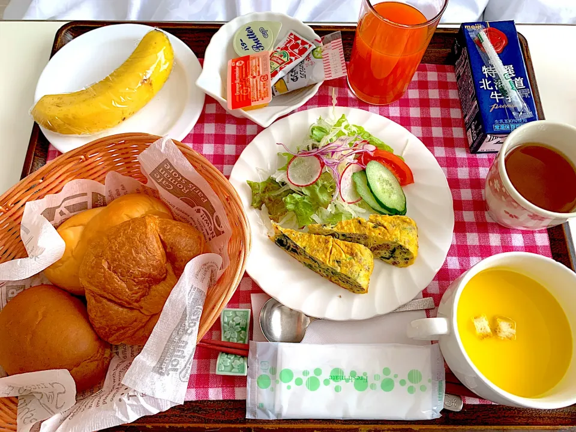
* **the white oval plate at (384, 275) - width:** 173 mm
* **the wrapped wet towel packet at (345, 381) real width:** 56 mm
* **width (the banana at (110, 92)):** 40 mm
* **real length of the wrapped wet towel packet at (345, 381):** 150 mm
* **the wrapped wet towel packet at (345, 381) depth:** 453 mm
